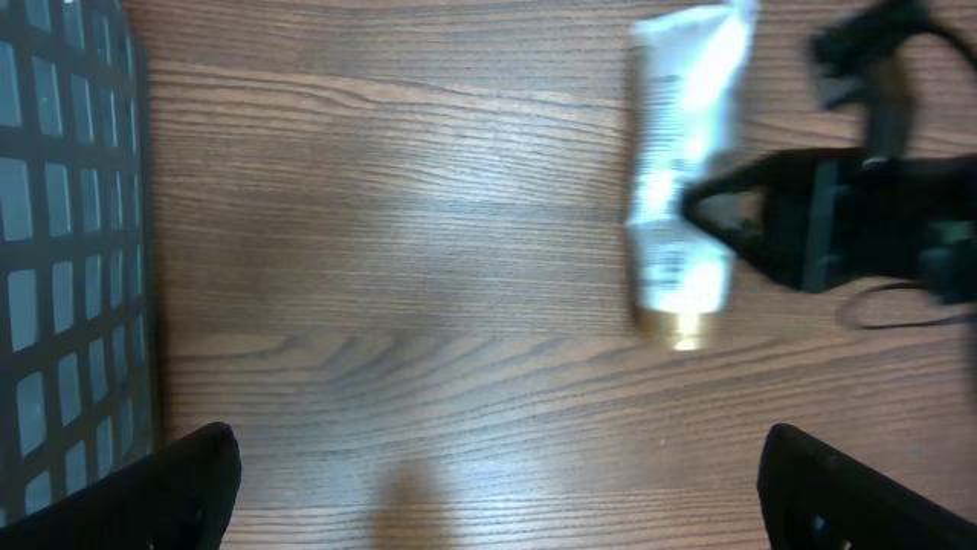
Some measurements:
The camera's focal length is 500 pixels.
Q1. For pointing straight at the white Pantene tube, is the needed shift up or down in the camera frame?
A1. up

Q2. Find the left/right offset of the white Pantene tube relative to the tips of the gripper. Measure in cm. Just the number. Count right as positive.
A2. 13.4

Q3. What's the remaining forward stroke to the white Pantene tube (cm)? Just the number.
A3. 28.9

